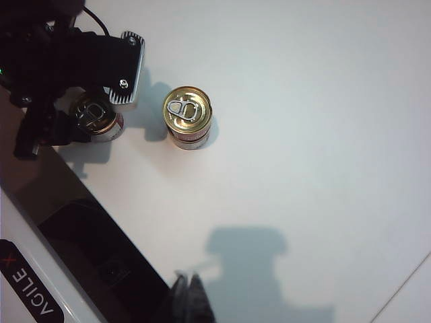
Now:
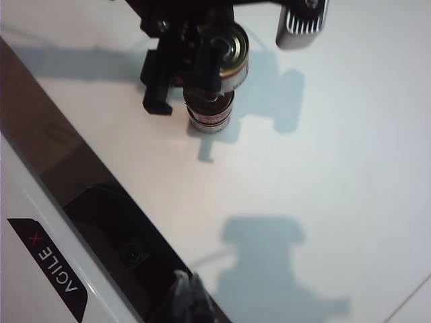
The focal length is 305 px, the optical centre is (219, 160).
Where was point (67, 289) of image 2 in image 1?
[43, 312]
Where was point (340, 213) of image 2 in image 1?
[321, 222]
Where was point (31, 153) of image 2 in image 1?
[4, 171]
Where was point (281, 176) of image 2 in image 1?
[261, 187]
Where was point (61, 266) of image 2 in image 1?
[36, 287]
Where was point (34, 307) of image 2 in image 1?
out of view
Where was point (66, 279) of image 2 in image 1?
[41, 301]
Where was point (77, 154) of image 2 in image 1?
[53, 170]
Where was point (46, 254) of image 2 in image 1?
[20, 276]
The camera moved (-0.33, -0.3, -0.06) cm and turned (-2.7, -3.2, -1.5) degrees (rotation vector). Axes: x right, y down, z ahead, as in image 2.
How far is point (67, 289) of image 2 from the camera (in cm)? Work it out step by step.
In image 1: (43, 312)
Lens distortion: small
Corrected for the turn = (43, 312) rotated by (2.7, 3.2, 1.5) degrees = (65, 286)
Parallax in y = 286 - 289 = -3 px, too small to triangulate
Depth by eye ≈ 35.1 cm
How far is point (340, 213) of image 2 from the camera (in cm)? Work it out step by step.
In image 1: (321, 222)
Lens distortion: small
Corrected for the turn = (321, 222) rotated by (2.7, 3.2, 1.5) degrees = (338, 211)
Parallax in x = 338 - 340 = -2 px, too small to triangulate
Depth by eye ≈ 37.0 cm
